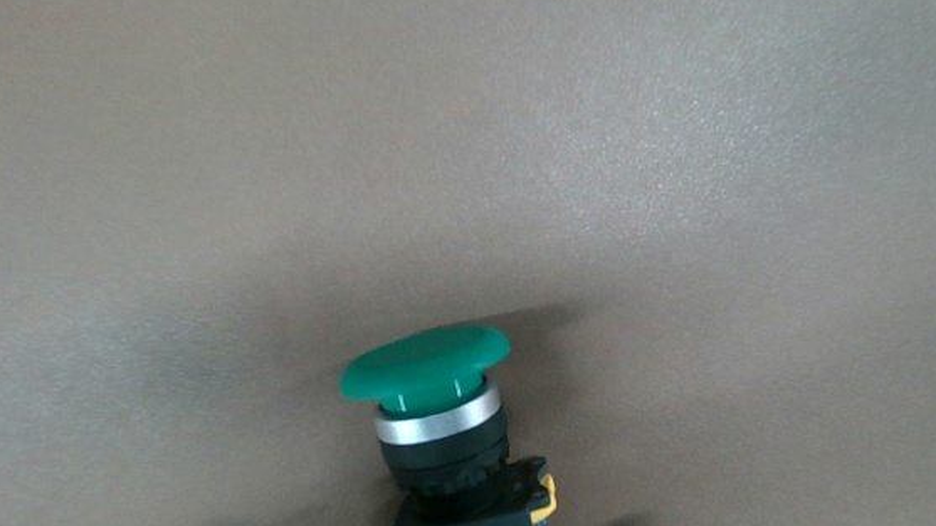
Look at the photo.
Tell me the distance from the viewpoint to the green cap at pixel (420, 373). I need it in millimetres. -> about 149mm
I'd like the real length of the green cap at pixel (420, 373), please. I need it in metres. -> about 0.038m
